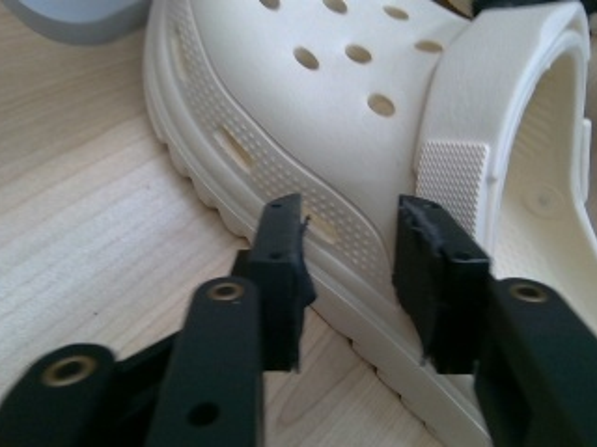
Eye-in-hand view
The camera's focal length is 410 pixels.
Prompt: What's the distance to the spot at (360, 101) from the camera position? (Unit: cm) Digits only.
Response: 10.1

Prompt: Which of the spot at (194, 142) or the spot at (181, 213) is the shorter distance from the camera?
Response: spot at (194, 142)

Prompt: Between the spot at (230, 86) and the spot at (176, 94), how much farther out is the latter? (Unit: cm) Digits only.
Response: 2.7

